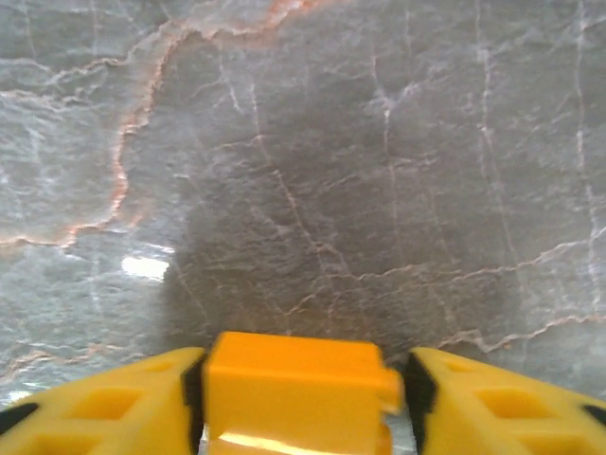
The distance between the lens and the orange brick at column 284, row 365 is eight centimetres.
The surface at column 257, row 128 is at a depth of eight centimetres.
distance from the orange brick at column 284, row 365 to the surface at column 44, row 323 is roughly seven centimetres
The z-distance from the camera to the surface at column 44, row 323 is nine centimetres.
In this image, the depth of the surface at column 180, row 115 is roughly eight centimetres.
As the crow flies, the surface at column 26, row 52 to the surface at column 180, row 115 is three centimetres.
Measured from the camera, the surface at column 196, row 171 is eight centimetres away.
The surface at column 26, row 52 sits eight centimetres from the camera.
